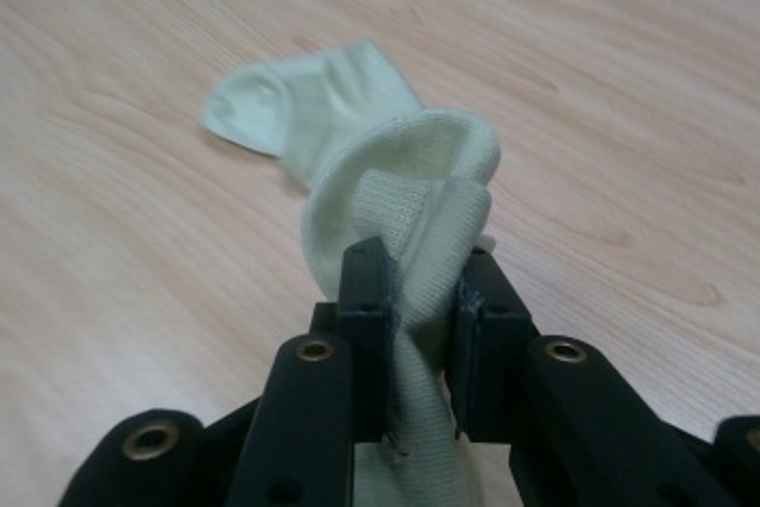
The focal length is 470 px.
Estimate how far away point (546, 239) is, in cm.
21.0
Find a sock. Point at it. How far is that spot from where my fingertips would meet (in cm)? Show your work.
Where the fingertips would meet: pixel (403, 284), depth ≈ 11.2 cm
Sock: pixel (293, 106), depth ≈ 24.2 cm
Ahead = object depth - fingertip depth = 24.2 - 11.2 = 13.0 cm
Right of the fingertips ≈ -4.7 cm
Down from the fingertips ≈ -8.5 cm
Straight-line distance = √(ahead² + right² + down²) = √(13.0² + (-4.7)² + (-8.5)²) = 16.2 cm
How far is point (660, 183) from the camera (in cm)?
21.9
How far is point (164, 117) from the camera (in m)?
0.26
